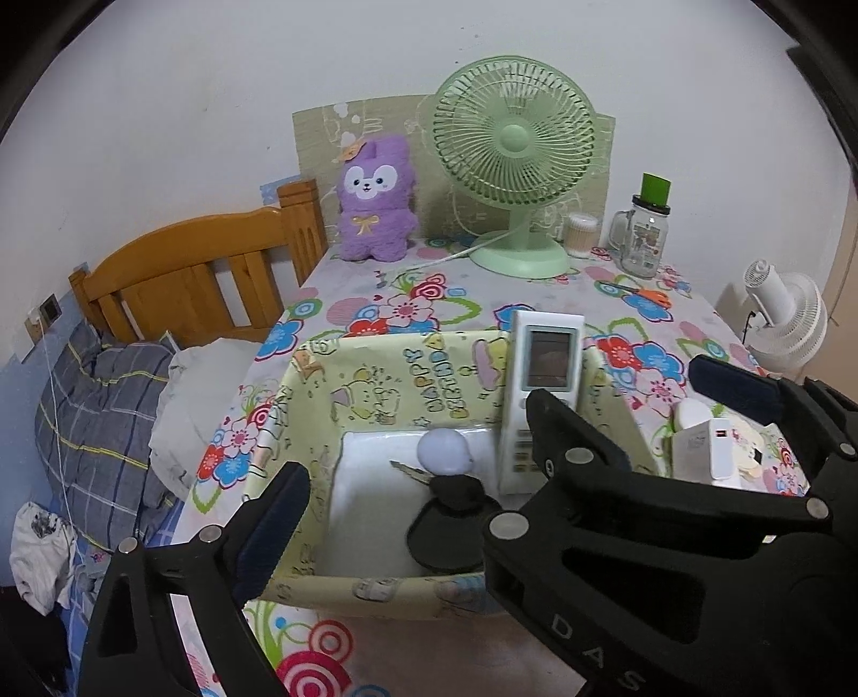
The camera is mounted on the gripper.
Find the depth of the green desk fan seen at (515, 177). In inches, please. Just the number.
13.6

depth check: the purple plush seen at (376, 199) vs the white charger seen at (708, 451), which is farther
purple plush

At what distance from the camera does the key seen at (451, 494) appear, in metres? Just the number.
0.212

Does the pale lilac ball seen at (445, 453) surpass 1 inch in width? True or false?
True

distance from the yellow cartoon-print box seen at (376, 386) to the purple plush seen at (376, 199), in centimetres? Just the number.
37.7

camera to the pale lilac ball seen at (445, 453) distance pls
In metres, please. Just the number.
0.237

